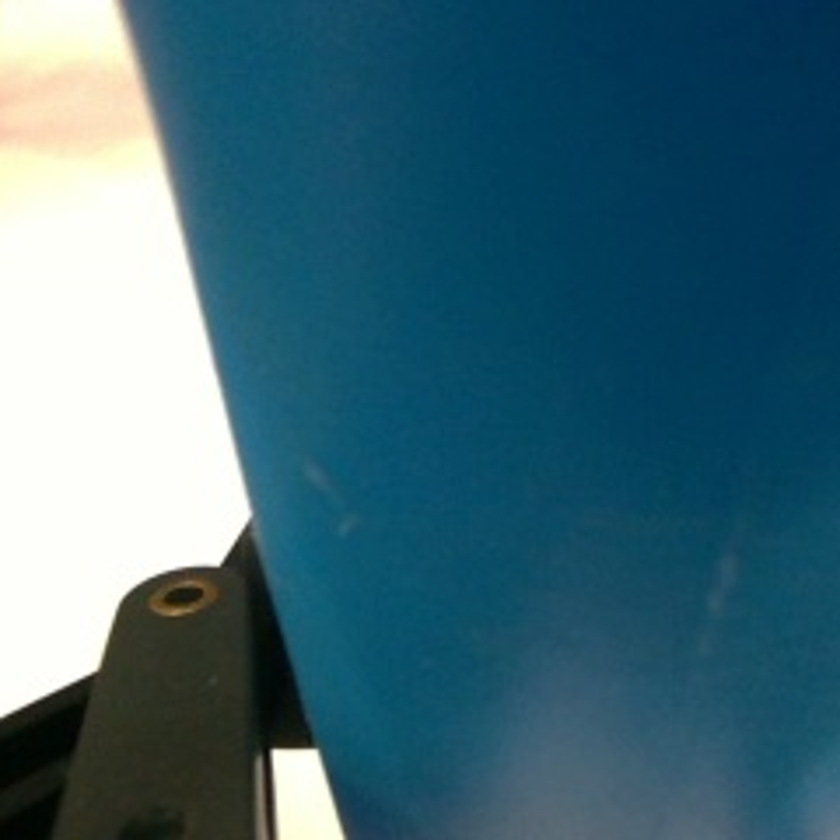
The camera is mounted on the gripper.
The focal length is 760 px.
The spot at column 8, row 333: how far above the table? 0.0 cm
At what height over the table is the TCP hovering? 12.3 cm
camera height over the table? 21.2 cm
